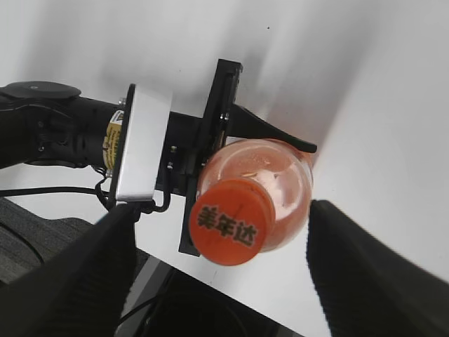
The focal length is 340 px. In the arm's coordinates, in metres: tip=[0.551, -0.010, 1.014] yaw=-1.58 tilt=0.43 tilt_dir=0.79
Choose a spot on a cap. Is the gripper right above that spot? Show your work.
Cap: at (231, 225)
Spot straight below the gripper: (224, 225)
Gap right in the picture ≈ 0.003 m
Gap up in the picture ≈ 0.000 m
Picture right, in the arm's axes = (cos(yaw), sin(yaw)) = (cos(-1.58), sin(-1.58)) = (-0.009, -1.000)
Picture up, in the arm's axes = (-sin(yaw), cos(yaw)) = (1.000, -0.009)
Move = gap right * picture right + gap up * picture up = 0.003 * (-0.009, -1.000) + 0.000 * (1.000, -0.009) = (0.000, -0.003) m
Goal = tip + move = (0.551, -0.010) + (0.000, -0.003) = (0.551, -0.013) m
Length of the move = sqrt(0.000^2 + (-0.003)^2) = 0.003 m
Lined up (within 0.02 m)? 0.003 < 0.02, so yes
